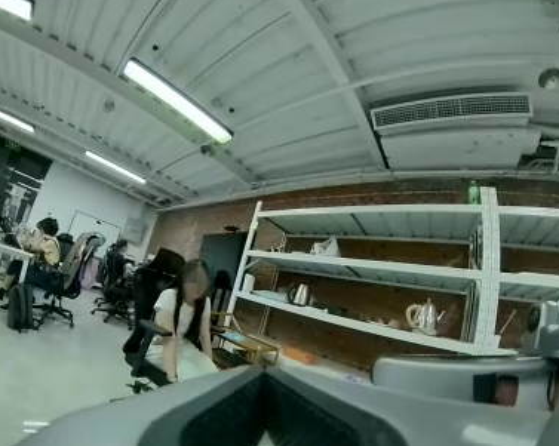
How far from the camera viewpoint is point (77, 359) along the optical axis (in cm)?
126.0

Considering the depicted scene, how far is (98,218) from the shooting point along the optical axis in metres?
4.032

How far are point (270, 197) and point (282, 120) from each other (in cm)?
114.0

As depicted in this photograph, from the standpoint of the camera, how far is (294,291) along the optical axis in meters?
1.861

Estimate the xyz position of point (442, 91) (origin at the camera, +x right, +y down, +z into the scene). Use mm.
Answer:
(1290, -1080, 1491)

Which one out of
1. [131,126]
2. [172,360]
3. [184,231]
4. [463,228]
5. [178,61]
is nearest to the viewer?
[172,360]

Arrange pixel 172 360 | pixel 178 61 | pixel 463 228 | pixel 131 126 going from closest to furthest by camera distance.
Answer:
pixel 172 360 → pixel 463 228 → pixel 178 61 → pixel 131 126

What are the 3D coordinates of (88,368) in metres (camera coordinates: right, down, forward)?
(-1.571, 1.150, 1.218)

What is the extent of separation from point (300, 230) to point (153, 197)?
3.972 metres

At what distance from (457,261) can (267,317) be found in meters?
1.952

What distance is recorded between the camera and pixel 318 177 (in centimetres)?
264.0

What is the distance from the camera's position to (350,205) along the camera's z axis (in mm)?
2402

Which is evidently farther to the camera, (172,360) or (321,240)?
(321,240)

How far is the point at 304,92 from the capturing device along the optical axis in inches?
75.97

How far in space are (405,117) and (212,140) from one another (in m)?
2.192

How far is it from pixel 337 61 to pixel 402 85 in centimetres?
61.1

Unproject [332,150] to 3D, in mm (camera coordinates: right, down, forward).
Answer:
(618, -848, 2570)

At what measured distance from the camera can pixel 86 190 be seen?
3883mm

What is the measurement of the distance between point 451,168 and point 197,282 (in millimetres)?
2314

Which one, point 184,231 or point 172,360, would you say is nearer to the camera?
point 172,360

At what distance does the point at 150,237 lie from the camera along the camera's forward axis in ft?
16.465

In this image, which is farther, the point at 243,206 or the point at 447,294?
the point at 243,206

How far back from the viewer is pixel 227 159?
10.191 ft
